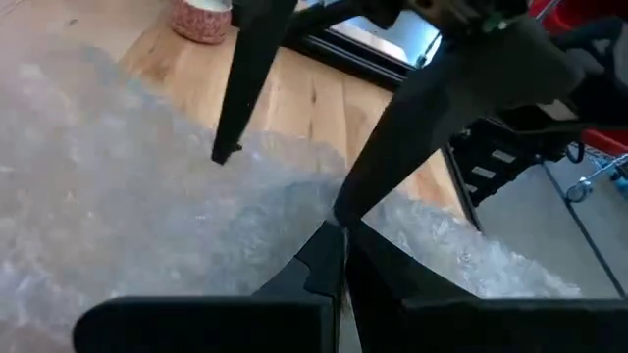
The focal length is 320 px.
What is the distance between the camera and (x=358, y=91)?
355 mm

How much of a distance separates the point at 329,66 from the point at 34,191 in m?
0.290

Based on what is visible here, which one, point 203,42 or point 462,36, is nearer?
point 462,36

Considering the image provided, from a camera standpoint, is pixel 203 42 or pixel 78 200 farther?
pixel 203 42

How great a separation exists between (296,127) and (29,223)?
0.185m

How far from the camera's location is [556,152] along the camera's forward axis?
44.3cm

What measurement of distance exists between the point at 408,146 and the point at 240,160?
13.6cm

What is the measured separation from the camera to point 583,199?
2122mm

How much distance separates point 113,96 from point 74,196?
0.081 meters

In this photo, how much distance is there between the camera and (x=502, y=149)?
43.8cm

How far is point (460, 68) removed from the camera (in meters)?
0.098

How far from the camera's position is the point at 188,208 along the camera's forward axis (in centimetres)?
17.0

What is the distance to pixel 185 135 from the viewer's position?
0.203m

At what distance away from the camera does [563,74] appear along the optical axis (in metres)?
0.101

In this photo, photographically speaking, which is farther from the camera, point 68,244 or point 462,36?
point 68,244

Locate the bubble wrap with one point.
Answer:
(286, 235)

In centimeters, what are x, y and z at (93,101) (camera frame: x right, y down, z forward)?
(-14.2, -5.0, 20.0)

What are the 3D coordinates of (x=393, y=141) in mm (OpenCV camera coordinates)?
(26, -13, 105)
